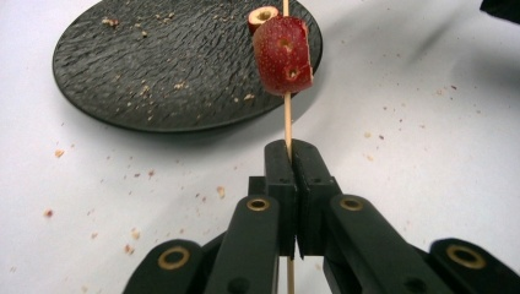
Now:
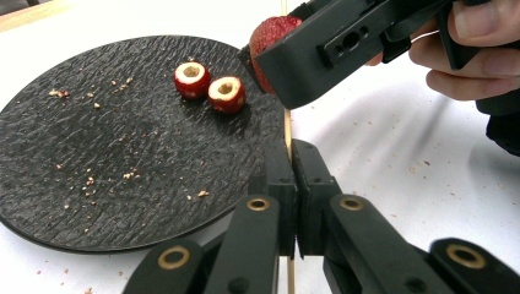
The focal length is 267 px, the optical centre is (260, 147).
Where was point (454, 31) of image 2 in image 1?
out of view
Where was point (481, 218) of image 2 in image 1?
[506, 130]
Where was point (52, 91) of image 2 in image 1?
[104, 19]
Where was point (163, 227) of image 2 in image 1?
[216, 117]
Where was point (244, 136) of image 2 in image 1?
hidden
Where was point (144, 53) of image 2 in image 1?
out of view
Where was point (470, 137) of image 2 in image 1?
[497, 68]
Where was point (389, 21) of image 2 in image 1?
out of view
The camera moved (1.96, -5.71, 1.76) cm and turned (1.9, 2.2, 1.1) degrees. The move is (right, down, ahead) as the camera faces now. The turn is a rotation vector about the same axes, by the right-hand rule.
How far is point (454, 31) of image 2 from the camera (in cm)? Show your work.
Same point in image 1: out of view, so can't triangulate
Depth by eye ≈ 11.4 cm
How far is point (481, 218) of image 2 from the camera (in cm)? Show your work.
Same point in image 1: (506, 130)
Lens distortion: small
Without the rotation = (506, 130) rotated by (-1.9, -2.2, -1.1) degrees = (487, 135)
Parallax in y = 135 - 218 = -83 px
Pixels from centre = 135 - 147 = -12 px
Depth = (focal length × move down - pixels from centre × move ahead) / parallax = (267 × (-5.71) - (-12) × 1.76) / (-83) = (-1524.57 - (-21.12)) / (-83) = -1503.45 / (-83) = 18.1 cm
